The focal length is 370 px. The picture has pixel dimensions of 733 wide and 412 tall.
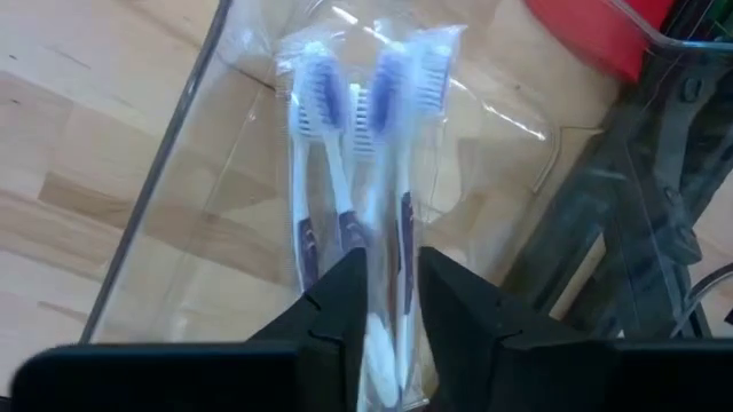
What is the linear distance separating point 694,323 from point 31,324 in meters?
0.27

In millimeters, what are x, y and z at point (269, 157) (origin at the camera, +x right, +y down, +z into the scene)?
(-41, -20, 162)

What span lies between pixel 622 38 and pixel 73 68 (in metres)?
0.24

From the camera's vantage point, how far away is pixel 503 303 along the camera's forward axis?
7.1 cm

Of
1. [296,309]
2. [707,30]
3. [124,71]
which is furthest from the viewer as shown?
[707,30]

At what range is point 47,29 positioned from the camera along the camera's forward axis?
0.438 ft

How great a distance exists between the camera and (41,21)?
13.2 cm

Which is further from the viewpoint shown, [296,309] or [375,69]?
[375,69]

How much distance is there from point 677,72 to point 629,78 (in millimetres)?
18

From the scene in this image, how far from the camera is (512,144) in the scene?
7.27 inches

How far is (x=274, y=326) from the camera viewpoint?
0.06 metres

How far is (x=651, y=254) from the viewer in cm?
15.4

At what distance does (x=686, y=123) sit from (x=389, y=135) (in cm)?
14.7

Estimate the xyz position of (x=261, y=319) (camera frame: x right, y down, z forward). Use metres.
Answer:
(-0.051, 0.058, 0.184)

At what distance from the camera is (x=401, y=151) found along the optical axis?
0.493 feet

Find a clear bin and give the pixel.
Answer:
(173, 148)

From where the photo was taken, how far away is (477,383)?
0.219ft
